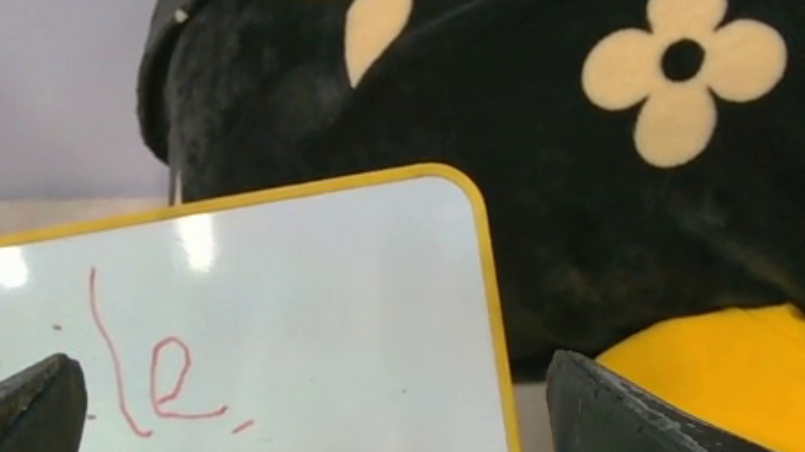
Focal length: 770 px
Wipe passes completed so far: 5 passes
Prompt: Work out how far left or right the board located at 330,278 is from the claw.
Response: right 0.1 cm

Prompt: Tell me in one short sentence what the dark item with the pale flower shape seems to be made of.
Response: It seems to be made of soft, plush fabric.

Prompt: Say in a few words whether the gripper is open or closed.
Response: Open

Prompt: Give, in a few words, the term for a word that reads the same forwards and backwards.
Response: A palindrome

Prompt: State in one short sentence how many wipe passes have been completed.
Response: 5 wipe passes have been completed.

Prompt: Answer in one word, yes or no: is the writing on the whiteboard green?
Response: No

